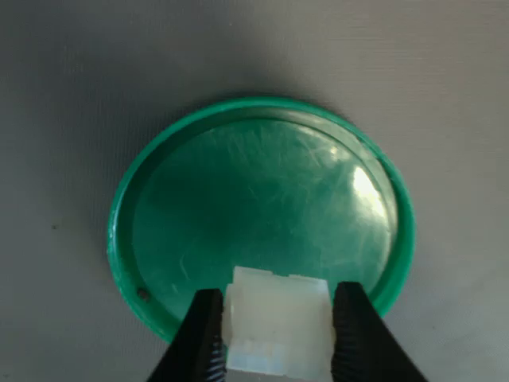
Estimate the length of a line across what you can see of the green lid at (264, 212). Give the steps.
Real span ≈ 8.8 cm
Edges: (108, 231), (409, 196)
Span in the image = √((409 - 108)² + (231 - 196)²) = 303 px
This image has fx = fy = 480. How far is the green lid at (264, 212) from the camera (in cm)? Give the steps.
Depth = focal length · real span / span in the image = 480 · 8.8 / 303 = 13.9 cm
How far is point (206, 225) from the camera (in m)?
0.144
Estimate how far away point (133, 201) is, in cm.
14.1
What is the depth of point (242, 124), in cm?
13.3
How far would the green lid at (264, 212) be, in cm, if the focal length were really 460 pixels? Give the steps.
Depth = focal length · real span / span in the image = 460 · 8.8 / 303 = 13.4 cm
